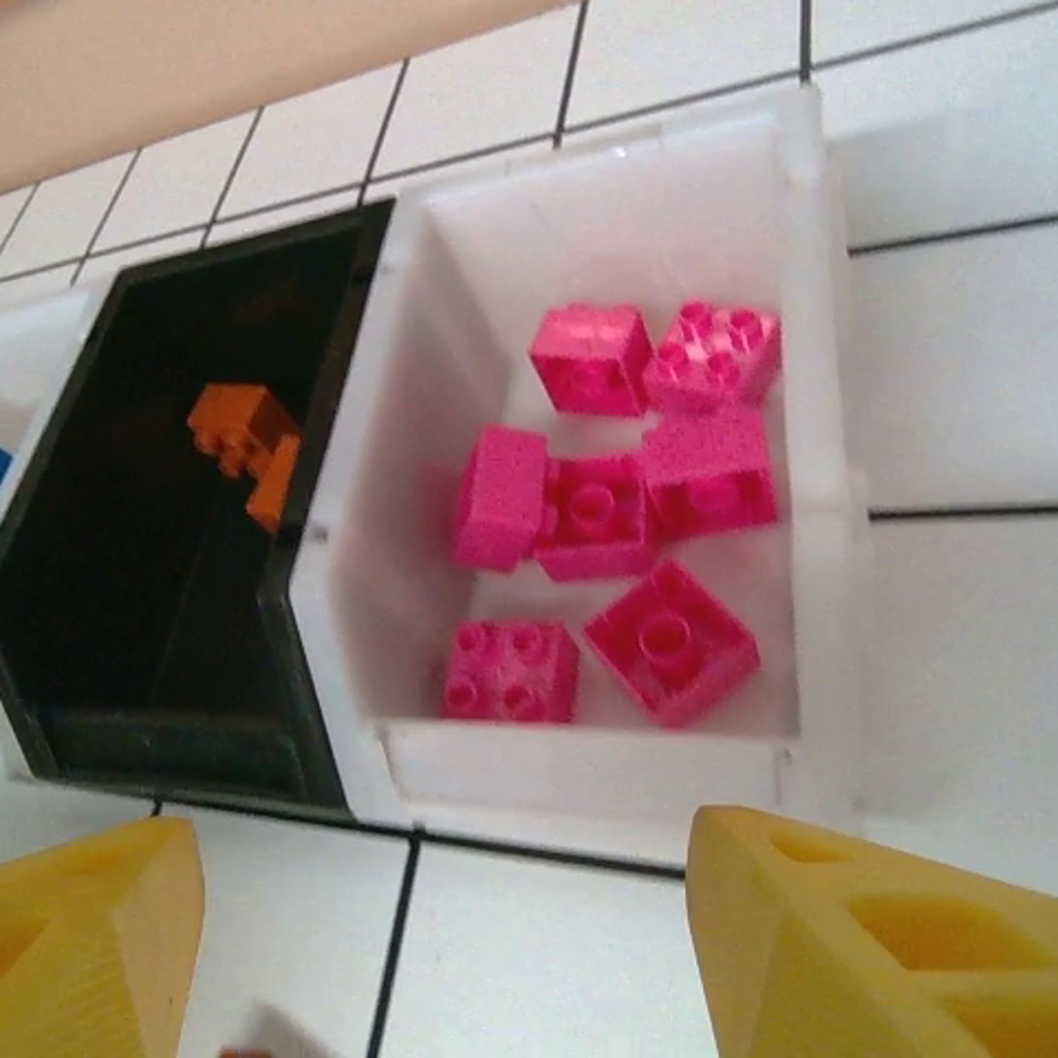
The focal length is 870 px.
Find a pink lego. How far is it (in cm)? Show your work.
Location: (673, 644)
Edge pixels: (628, 591), (721, 700)
Apparent size = √((721 − 628)² + (700 − 591)²) = 143 px
True size ≈ 3.5 cm
Depth = focal length × true size / apparent size = 870 × 3.5 / 143 = 21.3 cm
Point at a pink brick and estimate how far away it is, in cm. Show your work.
Location: (589, 351)
Edge pixels: (531, 357), (646, 362)
Apparent size = √((646 − 531)² + (362 − 357)²) = 115 px
True size ≈ 3.5 cm
Depth = focal length × true size / apparent size = 870 × 3.5 / 115 = 26.5 cm
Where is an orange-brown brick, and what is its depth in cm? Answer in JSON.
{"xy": [236, 424], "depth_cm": 32.2}
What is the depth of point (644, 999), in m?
0.204
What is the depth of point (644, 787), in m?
0.189
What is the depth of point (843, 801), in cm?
17.0
